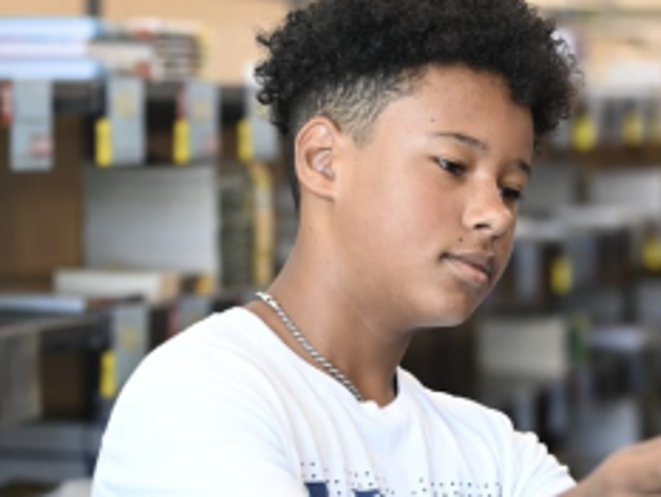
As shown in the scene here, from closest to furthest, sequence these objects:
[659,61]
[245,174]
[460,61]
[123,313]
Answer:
[460,61], [123,313], [245,174], [659,61]

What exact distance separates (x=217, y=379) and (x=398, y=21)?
1.16 ft

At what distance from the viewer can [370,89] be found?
5.68 feet

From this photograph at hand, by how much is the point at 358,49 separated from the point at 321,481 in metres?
0.35

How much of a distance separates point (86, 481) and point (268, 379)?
2.38 meters

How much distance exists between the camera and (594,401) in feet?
22.1

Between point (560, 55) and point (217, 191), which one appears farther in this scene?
point (217, 191)

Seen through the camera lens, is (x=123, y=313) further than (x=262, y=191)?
No

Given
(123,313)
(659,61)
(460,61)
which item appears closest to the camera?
(460,61)

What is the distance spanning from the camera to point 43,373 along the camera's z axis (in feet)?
15.1

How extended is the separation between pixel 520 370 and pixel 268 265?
1961mm

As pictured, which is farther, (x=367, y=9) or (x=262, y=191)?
(x=262, y=191)

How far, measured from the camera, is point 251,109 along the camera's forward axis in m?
4.32

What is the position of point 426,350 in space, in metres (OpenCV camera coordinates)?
(0.28, 0.30, 6.41)

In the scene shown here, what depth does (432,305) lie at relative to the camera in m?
1.69

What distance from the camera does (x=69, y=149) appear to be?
4767 mm

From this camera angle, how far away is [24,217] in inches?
181

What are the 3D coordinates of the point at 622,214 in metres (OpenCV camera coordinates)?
(0.95, -0.11, 7.11)

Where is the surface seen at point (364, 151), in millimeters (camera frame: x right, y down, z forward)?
(27, -75, 1717)

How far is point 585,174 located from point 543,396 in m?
1.74

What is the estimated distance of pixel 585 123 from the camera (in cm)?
641

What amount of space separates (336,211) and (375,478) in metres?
0.22

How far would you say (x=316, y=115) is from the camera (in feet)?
5.82
